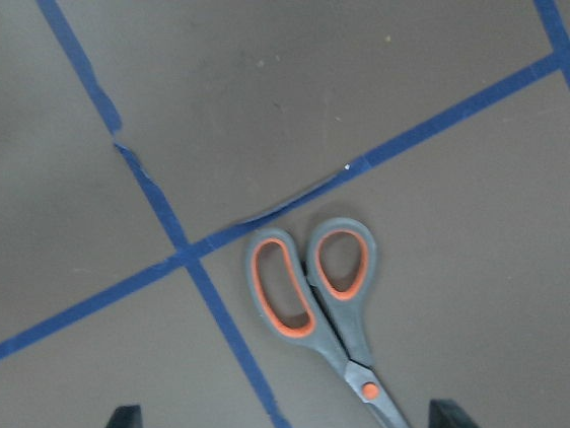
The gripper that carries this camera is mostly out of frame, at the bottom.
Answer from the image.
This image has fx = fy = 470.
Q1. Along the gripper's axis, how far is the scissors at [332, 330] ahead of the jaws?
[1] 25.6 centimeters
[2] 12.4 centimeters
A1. [2]

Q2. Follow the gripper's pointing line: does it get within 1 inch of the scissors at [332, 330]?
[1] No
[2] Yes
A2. [1]

